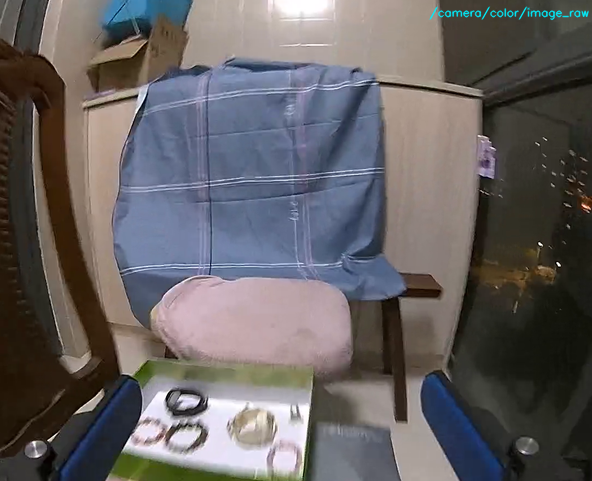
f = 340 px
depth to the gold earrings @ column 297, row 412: 0.457 meters
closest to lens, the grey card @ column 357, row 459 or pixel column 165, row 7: The grey card @ column 357, row 459
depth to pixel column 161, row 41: 1.248 meters
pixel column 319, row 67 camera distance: 1.088 meters
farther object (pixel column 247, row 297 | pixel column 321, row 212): Pixel column 321, row 212
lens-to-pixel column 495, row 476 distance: 0.056 meters
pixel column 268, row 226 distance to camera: 1.150 meters
